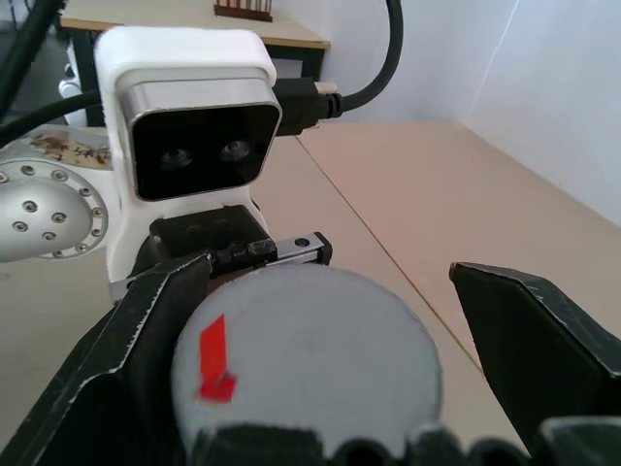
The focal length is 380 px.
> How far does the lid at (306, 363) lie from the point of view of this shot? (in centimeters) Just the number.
6.3
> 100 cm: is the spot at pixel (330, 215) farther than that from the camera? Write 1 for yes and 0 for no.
0
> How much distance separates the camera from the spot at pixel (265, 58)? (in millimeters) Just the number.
107
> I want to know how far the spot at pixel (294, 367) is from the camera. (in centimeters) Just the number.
6.3
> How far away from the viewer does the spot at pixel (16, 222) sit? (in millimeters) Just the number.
167
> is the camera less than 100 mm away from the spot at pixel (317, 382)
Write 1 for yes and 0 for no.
1
